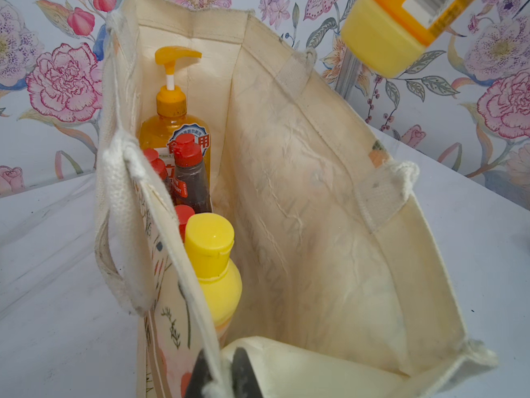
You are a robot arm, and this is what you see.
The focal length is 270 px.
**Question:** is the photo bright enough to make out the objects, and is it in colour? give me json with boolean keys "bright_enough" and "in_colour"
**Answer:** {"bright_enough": true, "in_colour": true}

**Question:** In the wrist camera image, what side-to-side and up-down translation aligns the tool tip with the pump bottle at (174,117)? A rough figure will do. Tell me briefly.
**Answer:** Just 6 centimetres left and 4 centimetres up.

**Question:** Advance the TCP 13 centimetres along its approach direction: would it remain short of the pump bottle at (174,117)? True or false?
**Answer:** true

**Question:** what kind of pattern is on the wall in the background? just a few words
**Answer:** pink and purple flowers with leaves

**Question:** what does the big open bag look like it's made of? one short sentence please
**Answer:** it looks like it's made of cream-coloured fabric, maybe canvas.

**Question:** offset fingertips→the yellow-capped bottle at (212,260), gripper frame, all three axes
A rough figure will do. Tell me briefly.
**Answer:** That's 1 centimetre left, 0 centimetres up and 6 centimetres forward.

